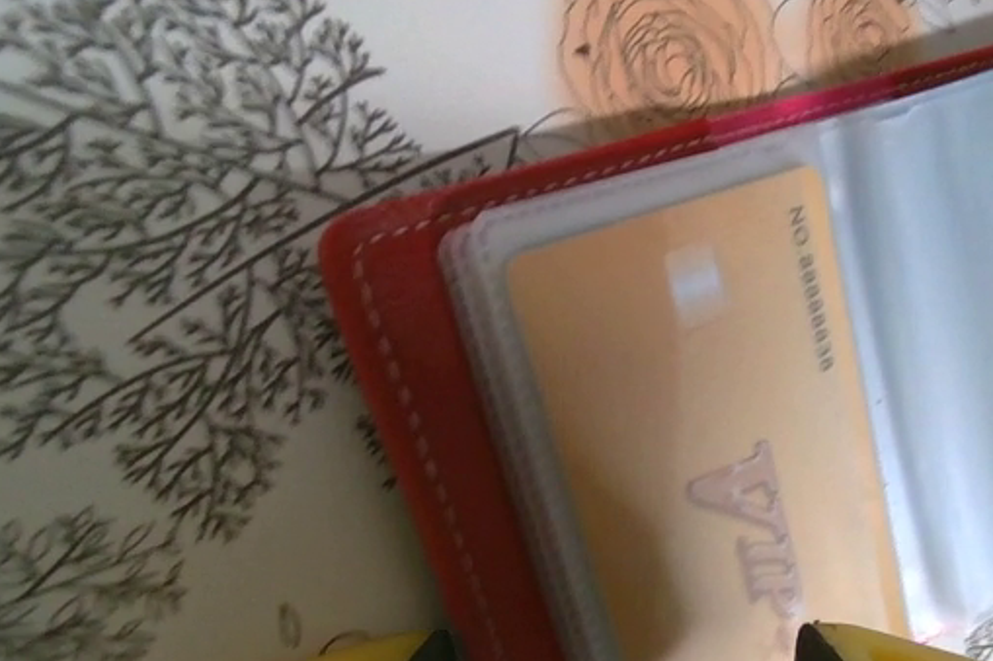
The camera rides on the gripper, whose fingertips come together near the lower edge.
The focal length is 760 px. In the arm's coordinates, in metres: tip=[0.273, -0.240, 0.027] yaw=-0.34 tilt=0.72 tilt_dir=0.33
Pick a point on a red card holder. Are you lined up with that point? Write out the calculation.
Red card holder: pixel (379, 252)
Where the gripper would land if it went straight down: (619, 656)
Gap right in the picture ≈ -0.028 m
Gap up in the picture ≈ 0.049 m
Picture right, in the arm's axes = (cos(yaw), sin(yaw)) = (cos(-0.34), sin(-0.34)) = (0.943, -0.333)
Picture up, in the arm's axes = (-sin(yaw), cos(yaw)) = (0.333, 0.943)
Move = gap right × picture right + gap up × picture up = -0.028 × (0.943, -0.333) + 0.049 × (0.333, 0.943) = (-0.010, 0.056) m
New position = tip + move = (0.273, -0.240) + (-0.010, 0.056) = (0.263, -0.184) m
Length of the move = √((-0.010)² + 0.056²) = 0.057 m
Lined up (within 0.02 m)? 0.057 ≥ 0.02, so no
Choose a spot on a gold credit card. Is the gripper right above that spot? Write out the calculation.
Gold credit card: pixel (687, 336)
Where the gripper would land if it went straight down: (619, 656)
Gap right in the picture ≈ 0.011 m
Gap up in the picture ≈ 0.040 m
Picture right, in the arm's axes = (cos(yaw), sin(yaw)) = (cos(-0.34), sin(-0.34)) = (0.943, -0.333)
Picture up, in the arm's axes = (-sin(yaw), cos(yaw)) = (0.333, 0.943)
Move = gap right × picture right + gap up × picture up = 0.011 × (0.943, -0.333) + 0.040 × (0.333, 0.943) = (0.024, 0.034) m
New position = tip + move = (0.273, -0.240) + (0.024, 0.034) = (0.297, -0.206) m
Length of the move = √(0.024² + 0.034²) = 0.042 m
Lined up (within 0.02 m)? 0.042 ≥ 0.02, so no
